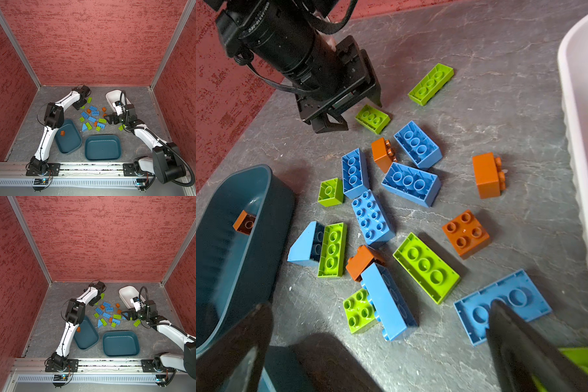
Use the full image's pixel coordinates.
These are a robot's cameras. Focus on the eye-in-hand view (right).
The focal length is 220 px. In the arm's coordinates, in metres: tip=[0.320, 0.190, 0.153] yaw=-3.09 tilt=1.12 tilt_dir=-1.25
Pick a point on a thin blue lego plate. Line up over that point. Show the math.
Thin blue lego plate: pixel (521, 295)
Where the gripper would land: (448, 331)
Offset right in the image ~ 0.065 m
Offset up in the image ~ 0.021 m
Image right, in the arm's axes = (cos(yaw), sin(yaw)) = (cos(-3.09), sin(-3.09)) = (-0.999, -0.052)
Image up, in the arm's axes = (-sin(yaw), cos(yaw)) = (0.052, -0.999)
Move = offset right * image right + offset up * image up = 0.065 * (-0.999, -0.052) + 0.021 * (0.052, -0.999) = (-0.064, -0.024) m
New position = tip + move = (0.320, 0.190) + (-0.064, -0.024) = (0.256, 0.166) m
Length of the move = sqrt((-0.064)**2 + (-0.024)**2) = 0.068 m
Lined up before moving (within 0.02 m)? 0.068 >= 0.02, so no
